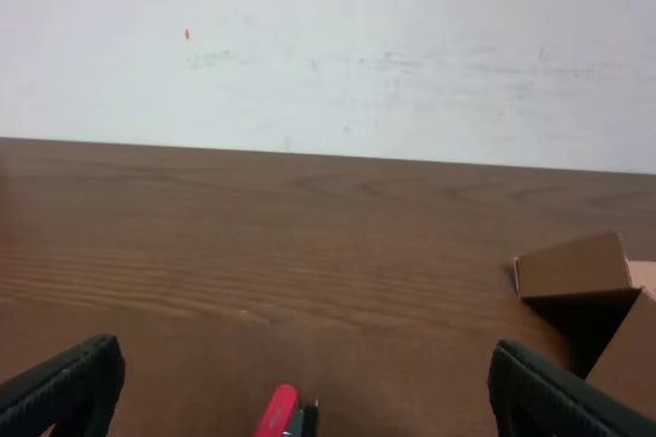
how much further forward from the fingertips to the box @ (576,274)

17.0 cm

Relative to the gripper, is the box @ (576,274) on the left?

Nope

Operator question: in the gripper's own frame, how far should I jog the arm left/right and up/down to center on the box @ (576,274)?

20.1 cm right / 9.1 cm down

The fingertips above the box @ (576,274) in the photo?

Nope

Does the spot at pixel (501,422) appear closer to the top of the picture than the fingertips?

Nope

